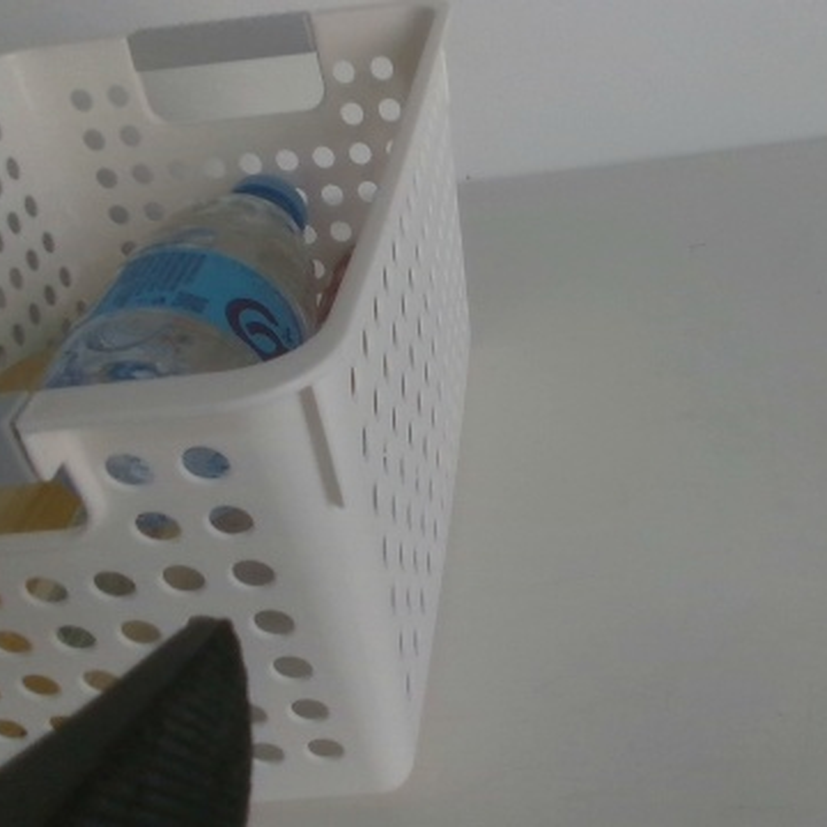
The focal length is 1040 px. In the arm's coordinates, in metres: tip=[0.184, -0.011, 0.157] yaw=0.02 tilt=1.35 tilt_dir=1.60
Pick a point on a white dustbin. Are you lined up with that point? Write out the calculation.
White dustbin: pixel (368, 460)
Spot straight below the gripper: below the image
Offset right in the image ≈ -0.045 m
Offset up in the image ≈ 0.105 m
Image right, in the arm's axes = (cos(yaw), sin(yaw)) = (cos(0.02), sin(0.02)) = (1.000, 0.020)
Image up, in the arm's axes = (-sin(yaw), cos(yaw)) = (-0.020, 1.000)
Move = offset right × image right + offset up × image up = -0.045 × (1.000, 0.020) + 0.105 × (-0.020, 1.000) = (-0.047, 0.104) m
Goal = tip + move = (0.184, -0.011) + (-0.047, 0.104) = (0.137, 0.093) m
Distance to move = √((-0.047)² + 0.104²) = 0.114 m
Lined up (within 0.02 m)? 0.114 ≥ 0.02, so no
